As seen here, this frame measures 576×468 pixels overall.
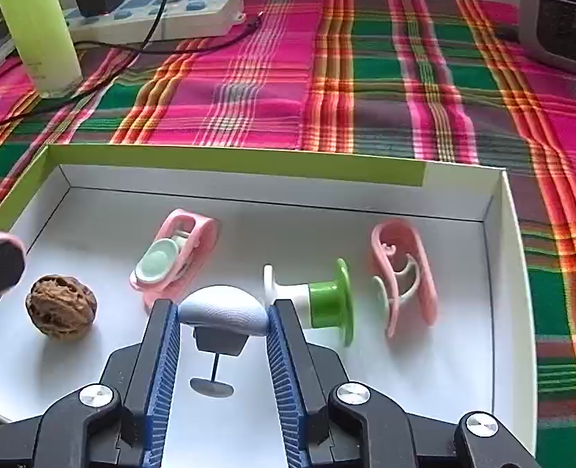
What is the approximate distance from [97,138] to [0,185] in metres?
0.080

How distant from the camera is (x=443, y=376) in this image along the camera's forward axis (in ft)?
0.512

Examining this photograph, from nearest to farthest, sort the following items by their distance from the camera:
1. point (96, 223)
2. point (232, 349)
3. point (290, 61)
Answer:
point (232, 349) < point (96, 223) < point (290, 61)

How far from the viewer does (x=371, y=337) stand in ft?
0.557

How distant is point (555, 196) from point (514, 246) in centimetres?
8.6

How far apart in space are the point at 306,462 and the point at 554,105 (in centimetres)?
30.4

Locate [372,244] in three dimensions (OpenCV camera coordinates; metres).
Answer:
(0.035, 0.004, 0.177)

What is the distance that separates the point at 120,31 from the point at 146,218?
256 mm

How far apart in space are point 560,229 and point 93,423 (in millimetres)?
224

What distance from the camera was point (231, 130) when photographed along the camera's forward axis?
0.264 metres

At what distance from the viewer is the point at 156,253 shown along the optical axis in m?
0.176

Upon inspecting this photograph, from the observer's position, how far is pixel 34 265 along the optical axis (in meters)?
0.204

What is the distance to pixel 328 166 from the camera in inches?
7.61

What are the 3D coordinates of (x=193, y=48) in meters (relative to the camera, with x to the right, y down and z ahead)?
(-0.080, -0.164, 0.349)

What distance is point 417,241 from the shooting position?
175 mm

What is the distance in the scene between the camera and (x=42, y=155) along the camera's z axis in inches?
8.34

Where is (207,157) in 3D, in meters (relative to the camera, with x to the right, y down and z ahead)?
(-0.038, -0.037, 0.202)

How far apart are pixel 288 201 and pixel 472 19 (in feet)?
1.003

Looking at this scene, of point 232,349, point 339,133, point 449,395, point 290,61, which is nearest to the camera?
point 232,349

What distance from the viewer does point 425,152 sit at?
0.783 ft

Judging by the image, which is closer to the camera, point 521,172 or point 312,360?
point 312,360

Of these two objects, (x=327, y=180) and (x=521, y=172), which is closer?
(x=327, y=180)

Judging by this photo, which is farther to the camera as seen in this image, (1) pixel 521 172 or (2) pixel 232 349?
(1) pixel 521 172
